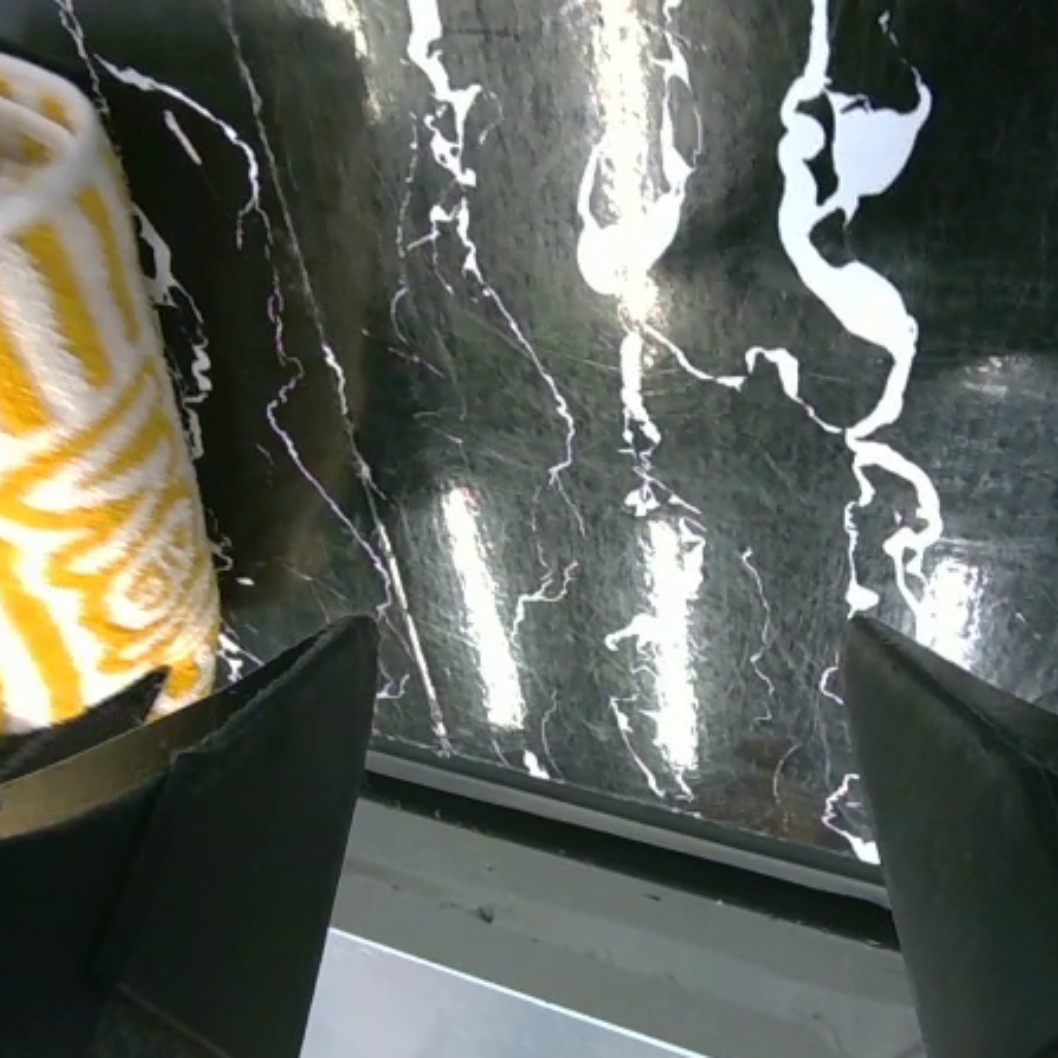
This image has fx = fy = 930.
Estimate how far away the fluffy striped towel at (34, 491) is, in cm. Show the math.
True size ≈ 15.5 cm
Opposite edges: (34, 67), (34, 727)
Size in pixels = 727 − 67 = 660 px
Distance = focal length × true size / size in pixels = 930 × 15.5 / 660 = 21.8 cm
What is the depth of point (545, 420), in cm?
20.8
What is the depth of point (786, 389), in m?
0.181
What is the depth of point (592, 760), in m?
0.283
